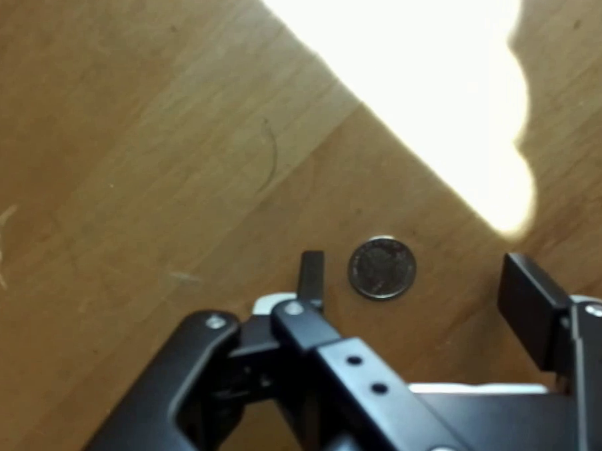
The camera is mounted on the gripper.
> What's the camera depth reading for the coin at x=382, y=269?
17.5 cm
> I want to know how far pixel x=325, y=337 is from the camera.
10.8 cm
> Pixel x=213, y=108 to the coin at x=382, y=269, how far?
8.0 cm
> Measure pixel x=325, y=337 to pixel x=133, y=74, straight line.
10.5 cm
> How far do you reckon pixel x=504, y=264 is from pixel x=1, y=318?
18.3 cm
> Is pixel x=7, y=246 less than 8 cm out from the lens? (Y/N)
N
